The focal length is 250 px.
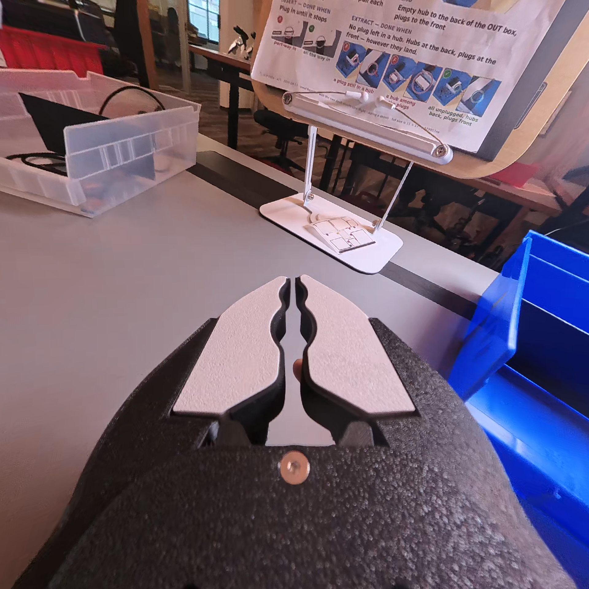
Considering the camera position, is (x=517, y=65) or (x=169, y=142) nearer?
(x=517, y=65)

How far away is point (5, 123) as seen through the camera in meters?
0.35

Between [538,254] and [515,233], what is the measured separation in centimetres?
168.1

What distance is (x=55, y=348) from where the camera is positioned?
188 millimetres

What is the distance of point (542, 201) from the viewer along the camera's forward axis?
3.815 feet

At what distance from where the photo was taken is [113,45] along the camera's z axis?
8.929ft

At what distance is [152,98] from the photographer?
0.45m

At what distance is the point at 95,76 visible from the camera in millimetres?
442

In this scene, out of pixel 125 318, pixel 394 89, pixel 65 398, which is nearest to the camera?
pixel 65 398

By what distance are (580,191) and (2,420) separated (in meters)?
2.10

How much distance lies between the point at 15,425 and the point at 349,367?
0.690ft

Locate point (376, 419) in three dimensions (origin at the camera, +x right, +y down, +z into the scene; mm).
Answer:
(21, 32, 63)

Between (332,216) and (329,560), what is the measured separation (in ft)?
1.44

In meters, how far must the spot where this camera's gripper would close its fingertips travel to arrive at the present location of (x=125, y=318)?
0.17

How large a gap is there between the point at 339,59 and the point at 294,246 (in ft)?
0.72

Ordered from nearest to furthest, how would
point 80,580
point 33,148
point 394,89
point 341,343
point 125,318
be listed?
point 80,580, point 341,343, point 125,318, point 394,89, point 33,148

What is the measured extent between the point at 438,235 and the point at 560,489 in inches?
95.01

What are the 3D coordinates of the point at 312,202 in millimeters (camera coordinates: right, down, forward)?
(35, -177, 477)

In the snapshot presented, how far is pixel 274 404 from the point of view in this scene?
72 mm

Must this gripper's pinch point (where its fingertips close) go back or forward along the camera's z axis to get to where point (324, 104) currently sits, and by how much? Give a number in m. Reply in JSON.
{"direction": "forward", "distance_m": 0.149}

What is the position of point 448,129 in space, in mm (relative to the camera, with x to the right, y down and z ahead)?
(164, -176, 263)

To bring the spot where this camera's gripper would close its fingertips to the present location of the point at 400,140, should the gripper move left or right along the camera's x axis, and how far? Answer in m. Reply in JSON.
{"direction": "right", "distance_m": 0.118}

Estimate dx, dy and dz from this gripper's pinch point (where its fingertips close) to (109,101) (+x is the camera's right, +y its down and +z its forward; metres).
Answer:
(-0.344, -0.352, 0.316)

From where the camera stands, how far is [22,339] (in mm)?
188

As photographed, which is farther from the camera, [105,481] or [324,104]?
[324,104]

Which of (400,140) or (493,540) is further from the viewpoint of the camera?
(400,140)

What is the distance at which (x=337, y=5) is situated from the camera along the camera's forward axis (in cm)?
26.9
